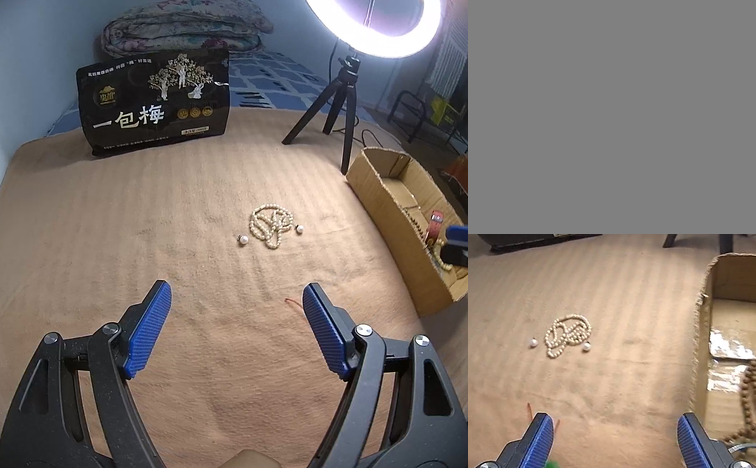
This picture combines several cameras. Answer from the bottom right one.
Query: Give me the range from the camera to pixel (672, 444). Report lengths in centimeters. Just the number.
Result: 21.1
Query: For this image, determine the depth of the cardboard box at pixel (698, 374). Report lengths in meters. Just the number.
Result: 0.179
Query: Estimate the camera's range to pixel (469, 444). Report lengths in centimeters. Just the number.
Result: 25.4
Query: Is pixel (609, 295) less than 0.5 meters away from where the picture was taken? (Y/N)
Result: Y
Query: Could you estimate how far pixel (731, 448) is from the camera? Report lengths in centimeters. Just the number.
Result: 18.2
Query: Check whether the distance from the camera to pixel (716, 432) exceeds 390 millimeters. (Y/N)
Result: N
